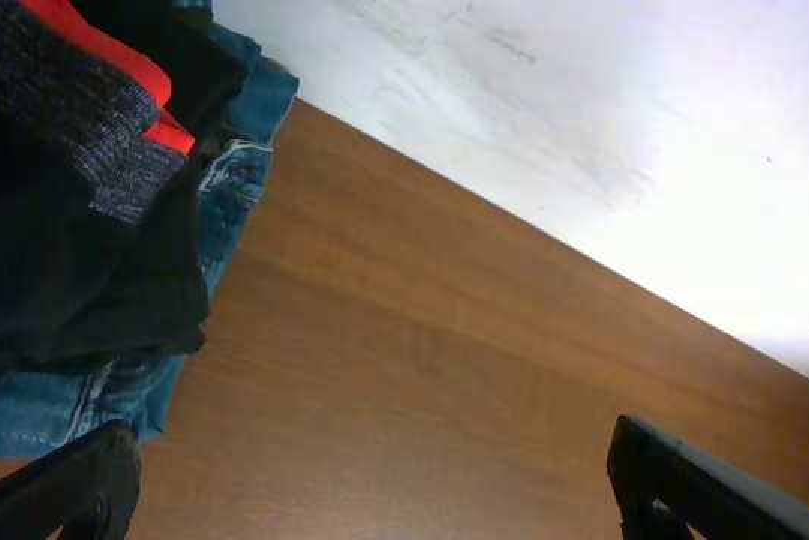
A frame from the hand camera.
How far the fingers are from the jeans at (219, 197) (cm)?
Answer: I'd put it at 25.4 cm.
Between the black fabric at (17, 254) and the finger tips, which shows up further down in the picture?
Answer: The finger tips are further down in the picture.
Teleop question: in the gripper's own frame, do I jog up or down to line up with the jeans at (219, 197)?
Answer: Move down.
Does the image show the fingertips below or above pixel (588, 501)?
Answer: In the image, the fingertips are above pixel (588, 501).
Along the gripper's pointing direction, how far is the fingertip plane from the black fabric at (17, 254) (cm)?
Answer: That'd be 6.7 cm.
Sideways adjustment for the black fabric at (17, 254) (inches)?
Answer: Close to 4.4 in to the left.
